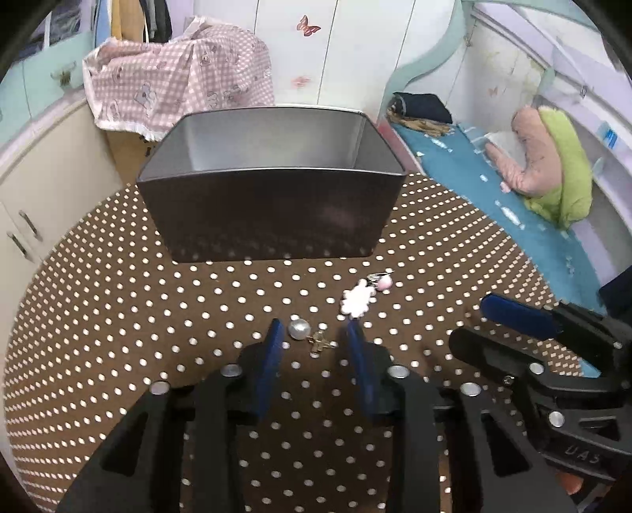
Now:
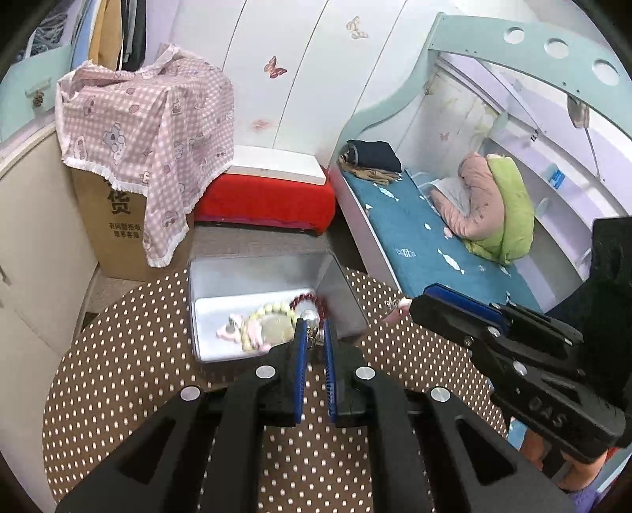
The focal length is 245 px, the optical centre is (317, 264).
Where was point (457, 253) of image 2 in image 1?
[515, 208]
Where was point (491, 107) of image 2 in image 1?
[536, 62]
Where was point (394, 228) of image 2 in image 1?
[449, 175]
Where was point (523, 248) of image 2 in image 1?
[582, 210]
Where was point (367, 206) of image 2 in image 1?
[419, 153]
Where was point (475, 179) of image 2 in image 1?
[529, 132]
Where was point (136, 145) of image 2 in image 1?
[166, 96]
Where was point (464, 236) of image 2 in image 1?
[522, 191]
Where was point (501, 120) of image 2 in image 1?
[548, 76]
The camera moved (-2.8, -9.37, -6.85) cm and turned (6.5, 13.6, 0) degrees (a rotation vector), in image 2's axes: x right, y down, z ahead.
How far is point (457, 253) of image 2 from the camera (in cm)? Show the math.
In image 1: (515, 208)
Lens distortion: too large to triangulate
Depth ≈ 110.6 cm
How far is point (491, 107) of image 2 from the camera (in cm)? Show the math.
In image 1: (536, 62)
Lens distortion: too large to triangulate
Depth ≈ 121.9 cm
